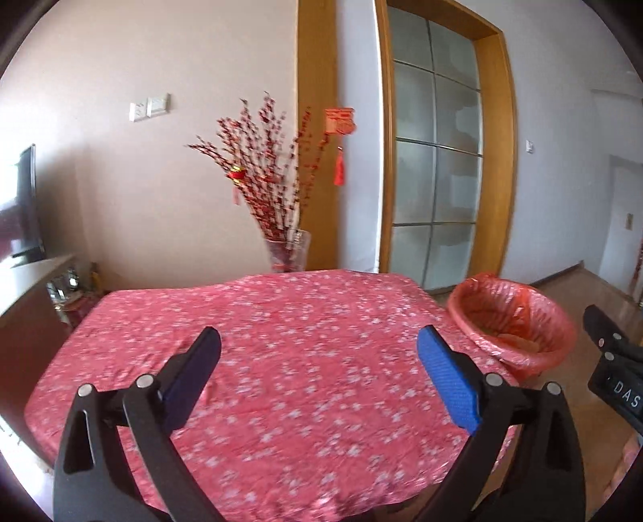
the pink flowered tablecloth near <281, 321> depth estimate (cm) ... 38
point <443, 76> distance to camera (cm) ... 111
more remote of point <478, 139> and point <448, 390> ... point <478, 139>
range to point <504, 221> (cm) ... 129
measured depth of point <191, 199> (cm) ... 85
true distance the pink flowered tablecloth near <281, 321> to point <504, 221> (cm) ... 162
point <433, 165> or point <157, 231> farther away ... point <433, 165>
